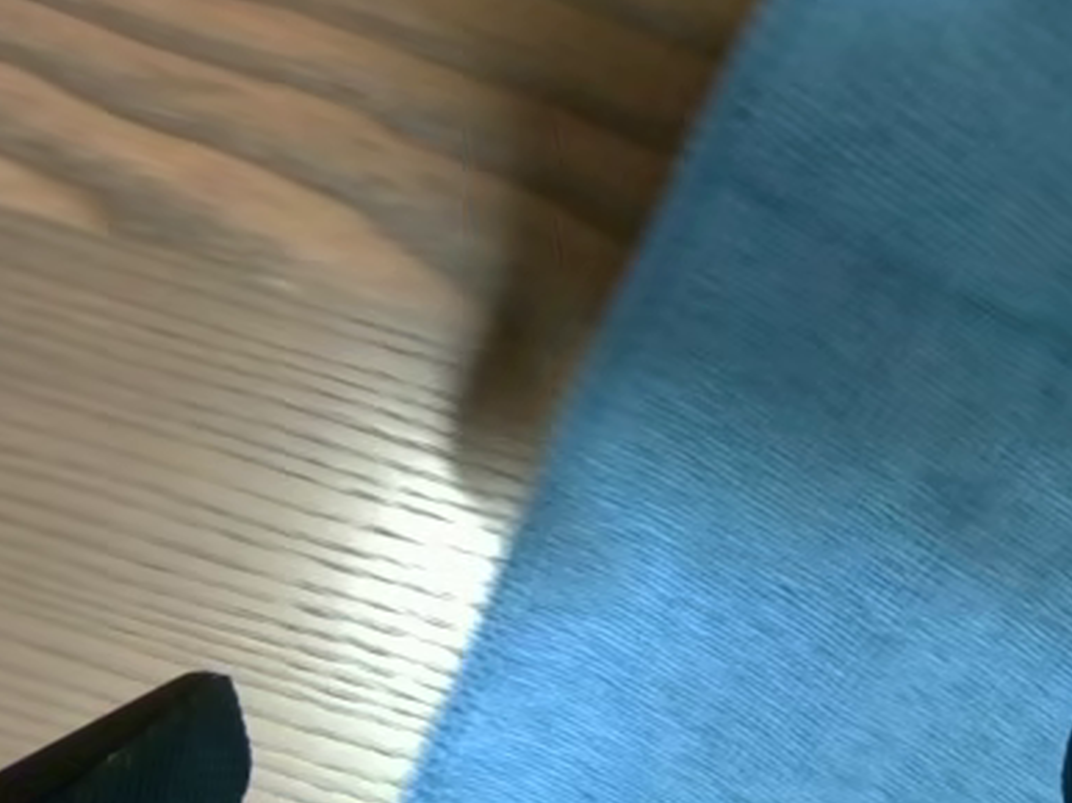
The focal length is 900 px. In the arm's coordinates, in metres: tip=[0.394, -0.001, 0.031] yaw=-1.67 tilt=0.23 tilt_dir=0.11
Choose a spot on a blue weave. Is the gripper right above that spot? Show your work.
Blue weave: at (1042, 419)
Spot straight below the gripper: (655, 565)
Error right in the image ≈ 0.055 m
Error up in the image ≈ 0.025 m
Image right, in the arm's axes = (cos(yaw), sin(yaw)) = (cos(-1.67), sin(-1.67)) = (-0.099, -0.995)
Image up, in the arm's axes = (-sin(yaw), cos(yaw)) = (0.995, -0.099)
Move = error right × image right + error up × image up = 0.055 × (-0.099, -0.995) + 0.025 × (0.995, -0.099) = (0.019, -0.057) m
Goal = tip + move = (0.394, -0.001) + (0.019, -0.057) = (0.413, -0.058) m
Length of the move = √(0.019² + (-0.057)²) = 0.060 m
Lined up (within 0.02 m)? 0.060 ≥ 0.02, so no
